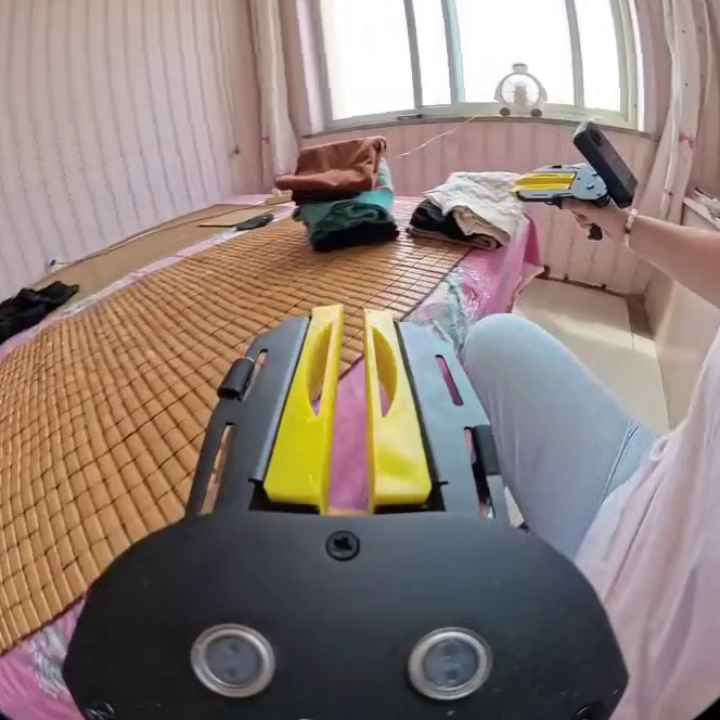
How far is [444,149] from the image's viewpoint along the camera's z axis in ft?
5.431

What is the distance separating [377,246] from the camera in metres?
0.876

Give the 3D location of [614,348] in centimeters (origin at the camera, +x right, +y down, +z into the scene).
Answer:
(136.1, -0.1, 130.7)

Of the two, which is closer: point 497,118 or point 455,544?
point 455,544

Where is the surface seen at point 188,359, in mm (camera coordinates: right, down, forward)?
(-329, 8, 534)

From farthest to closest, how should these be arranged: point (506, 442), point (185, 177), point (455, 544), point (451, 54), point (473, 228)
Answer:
1. point (185, 177)
2. point (451, 54)
3. point (473, 228)
4. point (506, 442)
5. point (455, 544)

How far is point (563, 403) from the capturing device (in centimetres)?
40.1

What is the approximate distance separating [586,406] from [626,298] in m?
1.921

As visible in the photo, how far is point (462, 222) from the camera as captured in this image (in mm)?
761

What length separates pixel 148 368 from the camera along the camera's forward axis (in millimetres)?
522

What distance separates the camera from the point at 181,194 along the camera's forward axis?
1.924 metres

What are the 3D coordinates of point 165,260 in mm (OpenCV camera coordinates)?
(-813, -383, 1063)

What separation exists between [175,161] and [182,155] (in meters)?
0.081

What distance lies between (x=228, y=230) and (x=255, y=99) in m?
1.846

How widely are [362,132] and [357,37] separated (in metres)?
0.918

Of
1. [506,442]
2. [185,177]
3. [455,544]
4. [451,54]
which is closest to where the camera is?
[455,544]

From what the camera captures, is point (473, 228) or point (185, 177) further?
point (185, 177)

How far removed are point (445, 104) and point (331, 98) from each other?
3.552ft

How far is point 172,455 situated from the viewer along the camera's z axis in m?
0.366

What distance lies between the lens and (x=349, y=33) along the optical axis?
1.534 meters

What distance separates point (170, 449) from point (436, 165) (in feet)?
7.035

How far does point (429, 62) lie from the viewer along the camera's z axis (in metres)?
1.440

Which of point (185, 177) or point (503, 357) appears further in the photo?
point (185, 177)
